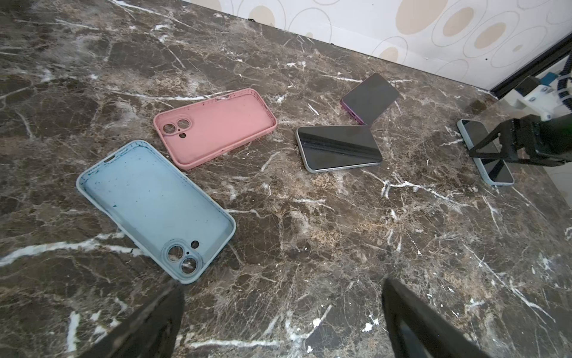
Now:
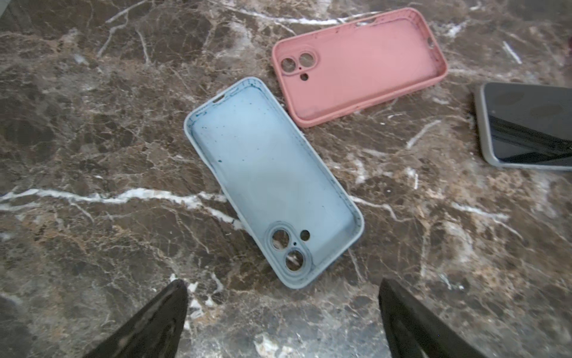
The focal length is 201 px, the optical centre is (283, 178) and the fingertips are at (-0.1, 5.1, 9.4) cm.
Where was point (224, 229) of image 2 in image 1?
[124, 258]
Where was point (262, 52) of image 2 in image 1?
[146, 121]
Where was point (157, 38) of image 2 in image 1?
[41, 117]
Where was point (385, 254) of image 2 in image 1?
[256, 242]
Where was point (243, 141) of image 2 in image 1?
[135, 187]
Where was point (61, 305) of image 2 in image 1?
out of view
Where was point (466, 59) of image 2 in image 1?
[289, 115]
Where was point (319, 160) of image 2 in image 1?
[199, 190]
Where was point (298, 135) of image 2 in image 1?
[182, 175]
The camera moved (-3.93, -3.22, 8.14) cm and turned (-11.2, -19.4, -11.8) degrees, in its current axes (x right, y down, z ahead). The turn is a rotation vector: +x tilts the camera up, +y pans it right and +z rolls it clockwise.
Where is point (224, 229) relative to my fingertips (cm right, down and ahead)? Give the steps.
Same point in image 1: (124, 258)
Lens distortion: small
With the camera's turn undone = (124, 258) rotated by (11.2, 19.4, 11.8) degrees = (211, 185)
Parallax in y = 185 - 229 = -44 px
Pixels from centre = 185 - 178 = 7 px
Depth = (focal length × move down - pixels from centre × move ahead) / parallax = (201 × (-3.22) - 7 × 8.14) / (-44) = (-647.22 - 56.98) / (-44) = -704.2 / (-44) = 16.0 cm
Right of the camera ≈ -4.7 cm
Down from the camera ≈ 3.7 cm
Offset = (right, down, depth) - fingertips = (-4.7, 3.7, 16.0) - (-0.1, 5.1, 9.4) = (-4.6, -1.4, 6.6) cm
If I closed now, would that point be between the fingertips? no
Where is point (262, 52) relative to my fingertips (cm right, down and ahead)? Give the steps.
Same point in image 1: (146, 121)
Lens distortion: small
With the camera's turn undone = (146, 121) rotated by (11.2, 19.4, 11.8) degrees = (239, 68)
Parallax in x = 239 - 262 = -23 px
Pixels from centre = 239 - 283 = -44 px
Depth = (focal length × move right - pixels from centre × move ahead) / parallax = (201 × (-3.93) - (-44) × 8.14) / (-23) = (-789.93 - (-358.16)) / (-23) = -431.77 / (-23) = 18.8 cm
Right of the camera ≈ -2.0 cm
Down from the camera ≈ -11.0 cm
Offset = (right, down, depth) - fingertips = (-2.0, -11.0, 18.8) - (-0.1, 5.1, 9.4) = (-1.9, -16.1, 9.4) cm
If I closed now, would that point be between the fingertips? no
